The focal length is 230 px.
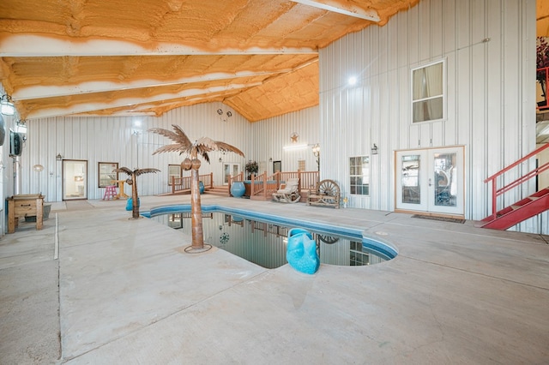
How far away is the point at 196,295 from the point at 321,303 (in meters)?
1.19

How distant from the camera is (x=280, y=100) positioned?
1466 centimetres

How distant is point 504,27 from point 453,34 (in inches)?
39.6

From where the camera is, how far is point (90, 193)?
12.0 metres

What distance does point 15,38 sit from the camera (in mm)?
3262

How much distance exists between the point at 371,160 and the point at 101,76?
7.96m

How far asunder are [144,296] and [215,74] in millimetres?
7363

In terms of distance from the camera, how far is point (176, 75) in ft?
22.6

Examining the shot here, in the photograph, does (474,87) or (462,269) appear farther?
(474,87)

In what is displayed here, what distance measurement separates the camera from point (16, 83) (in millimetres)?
4875

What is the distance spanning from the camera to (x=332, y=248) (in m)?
4.46

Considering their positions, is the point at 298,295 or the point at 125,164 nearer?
the point at 298,295

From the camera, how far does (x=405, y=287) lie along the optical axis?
2314mm

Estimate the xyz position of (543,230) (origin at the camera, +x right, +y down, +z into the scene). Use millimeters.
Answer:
(5546, 982, 4672)

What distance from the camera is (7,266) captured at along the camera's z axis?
2.99m

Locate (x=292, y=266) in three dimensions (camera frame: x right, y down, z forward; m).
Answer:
(0.22, 1.03, 2.80)

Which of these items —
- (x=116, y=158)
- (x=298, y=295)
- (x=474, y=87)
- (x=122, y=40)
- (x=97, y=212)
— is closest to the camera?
(x=298, y=295)

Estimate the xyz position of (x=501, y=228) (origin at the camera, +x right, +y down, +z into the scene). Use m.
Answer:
(4.55, 0.92, 4.54)

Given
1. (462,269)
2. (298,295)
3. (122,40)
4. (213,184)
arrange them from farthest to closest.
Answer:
(213,184)
(122,40)
(462,269)
(298,295)

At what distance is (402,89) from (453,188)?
3227mm

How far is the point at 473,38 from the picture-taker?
5660 mm

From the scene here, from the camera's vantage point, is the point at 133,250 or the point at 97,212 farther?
the point at 97,212

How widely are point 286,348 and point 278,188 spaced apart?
10000 millimetres
